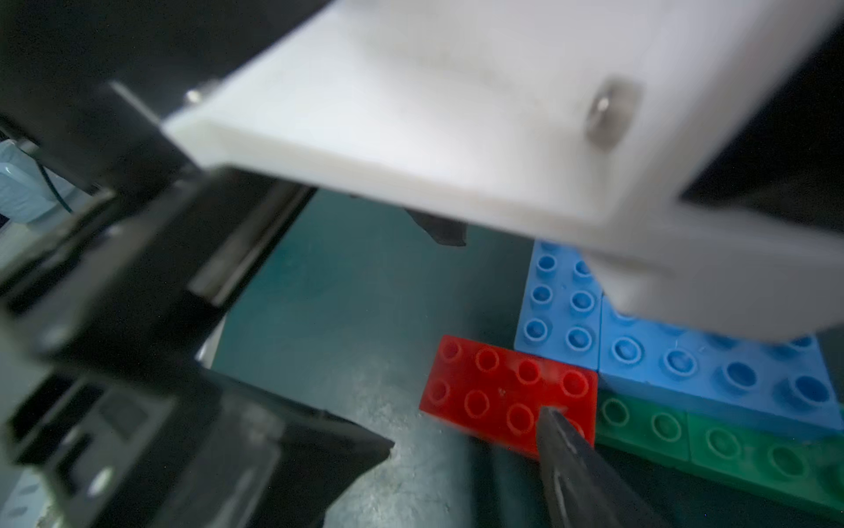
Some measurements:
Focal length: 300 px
Operator: Which way, left or right, should the top blue brick at pixel <558, 334> be pushed, as seen from the camera, to bring it to the middle of the picture?
(a) right
(b) left
Robot: (b)
Operator: Would a gripper nudging the top blue brick at pixel <558, 334> straight to the image's vertical midline push it left or right?
(a) right
(b) left
Robot: (b)
Operator: For a person standing where the camera is and facing the same way, which hand, right or left, is nearer to the green brick at pixel <643, 427>?
(a) right
(b) left
Robot: (a)
